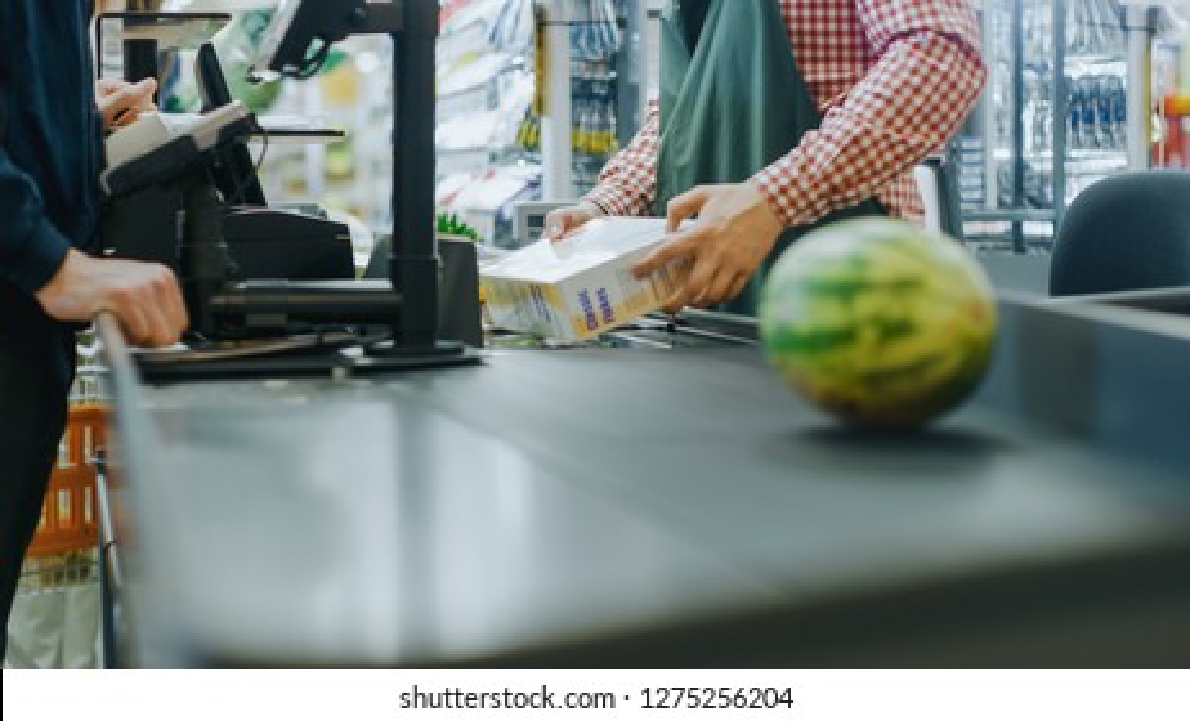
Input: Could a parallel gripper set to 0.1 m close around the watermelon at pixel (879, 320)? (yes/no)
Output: No.
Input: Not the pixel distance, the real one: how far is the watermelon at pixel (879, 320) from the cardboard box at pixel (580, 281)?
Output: Around 0.81 m.
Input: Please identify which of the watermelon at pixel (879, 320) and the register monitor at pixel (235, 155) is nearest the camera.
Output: The watermelon.
